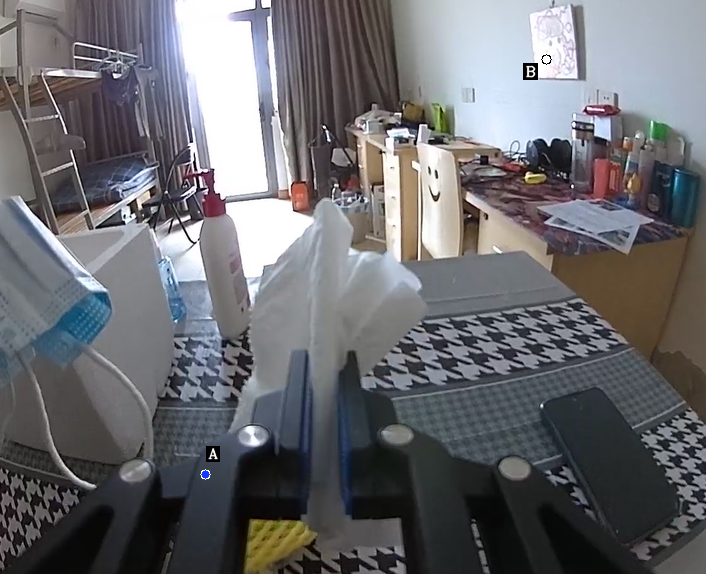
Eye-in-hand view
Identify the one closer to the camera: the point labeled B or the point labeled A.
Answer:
the point labeled A
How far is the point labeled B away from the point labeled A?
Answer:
172 cm
